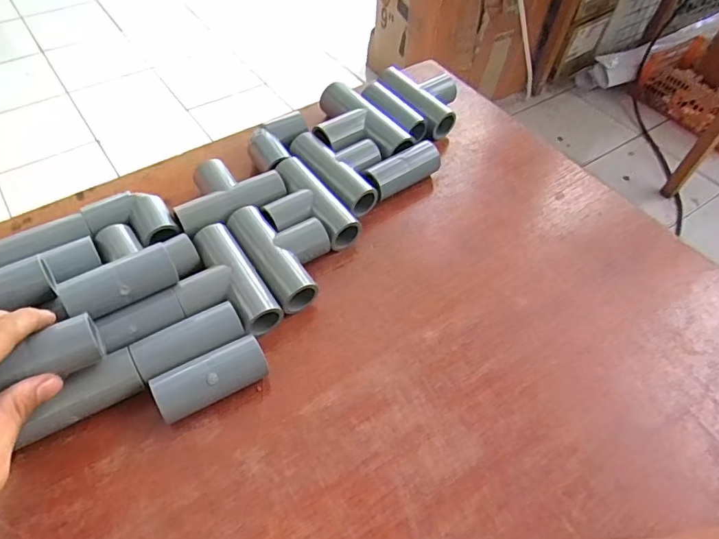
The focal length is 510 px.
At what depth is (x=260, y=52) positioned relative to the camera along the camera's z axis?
1.85 meters

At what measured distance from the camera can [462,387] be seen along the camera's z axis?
0.34m

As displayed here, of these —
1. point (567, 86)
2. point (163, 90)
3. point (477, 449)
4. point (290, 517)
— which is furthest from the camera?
point (567, 86)

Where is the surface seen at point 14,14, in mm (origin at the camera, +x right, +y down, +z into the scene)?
(-1348, -994, 1901)

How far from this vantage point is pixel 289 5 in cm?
191.5

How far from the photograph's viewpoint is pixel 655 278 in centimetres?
41.0

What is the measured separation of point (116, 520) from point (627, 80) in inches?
73.96

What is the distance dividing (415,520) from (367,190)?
0.782ft

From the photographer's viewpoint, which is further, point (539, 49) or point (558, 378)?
point (539, 49)

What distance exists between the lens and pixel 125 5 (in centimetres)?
196.6

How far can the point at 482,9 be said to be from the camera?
4.584ft

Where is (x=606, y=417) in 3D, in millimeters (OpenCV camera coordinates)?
(159, 96, 341)

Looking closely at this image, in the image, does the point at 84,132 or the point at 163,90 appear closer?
the point at 84,132

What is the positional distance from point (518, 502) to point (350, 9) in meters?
1.86

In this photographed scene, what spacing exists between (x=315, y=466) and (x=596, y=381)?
19.8 cm

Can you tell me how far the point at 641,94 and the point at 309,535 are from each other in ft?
6.14

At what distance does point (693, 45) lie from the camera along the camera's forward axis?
5.587ft

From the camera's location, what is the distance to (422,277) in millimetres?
394

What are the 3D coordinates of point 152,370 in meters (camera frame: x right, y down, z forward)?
(-0.127, 0.062, 0.304)

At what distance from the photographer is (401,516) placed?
0.955 feet

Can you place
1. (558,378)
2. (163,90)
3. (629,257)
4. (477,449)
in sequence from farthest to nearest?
(163,90)
(629,257)
(558,378)
(477,449)

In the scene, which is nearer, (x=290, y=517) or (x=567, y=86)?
(x=290, y=517)

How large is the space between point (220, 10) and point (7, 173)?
41.28 inches
